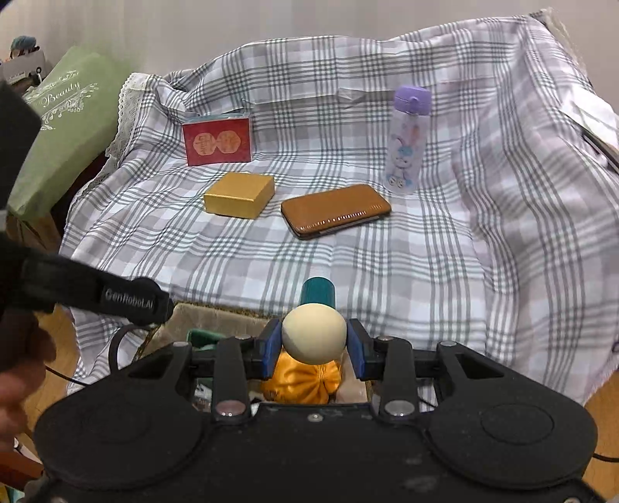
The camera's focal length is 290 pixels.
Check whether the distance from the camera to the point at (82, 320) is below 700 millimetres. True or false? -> true
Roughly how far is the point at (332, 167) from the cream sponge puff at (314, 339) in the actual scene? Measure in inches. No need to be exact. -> Close to 18 inches.
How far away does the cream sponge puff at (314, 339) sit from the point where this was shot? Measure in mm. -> 131 millimetres or so.
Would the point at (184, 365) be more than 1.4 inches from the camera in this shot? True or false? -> true
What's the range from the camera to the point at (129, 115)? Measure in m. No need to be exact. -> Roughly 0.48 metres from the viewpoint.
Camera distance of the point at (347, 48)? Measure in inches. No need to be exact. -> That's 18 inches.
